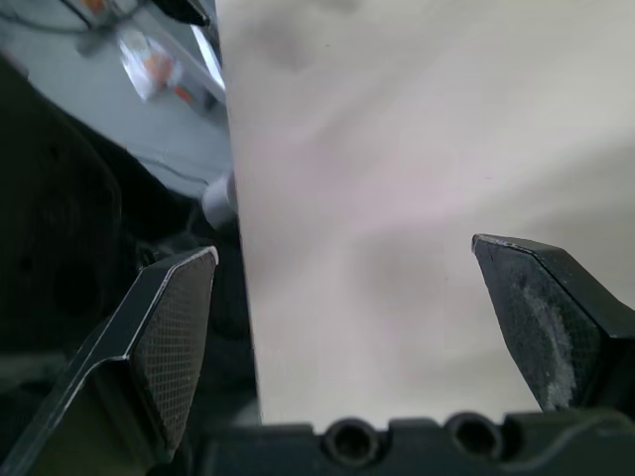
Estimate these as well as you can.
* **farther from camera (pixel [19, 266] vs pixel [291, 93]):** Pixel [291, 93]
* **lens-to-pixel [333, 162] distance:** 0.203 meters
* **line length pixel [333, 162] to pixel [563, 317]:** 0.150 meters
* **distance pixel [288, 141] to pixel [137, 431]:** 0.185 meters
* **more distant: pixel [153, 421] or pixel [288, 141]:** Pixel [288, 141]
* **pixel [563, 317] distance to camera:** 0.067 meters
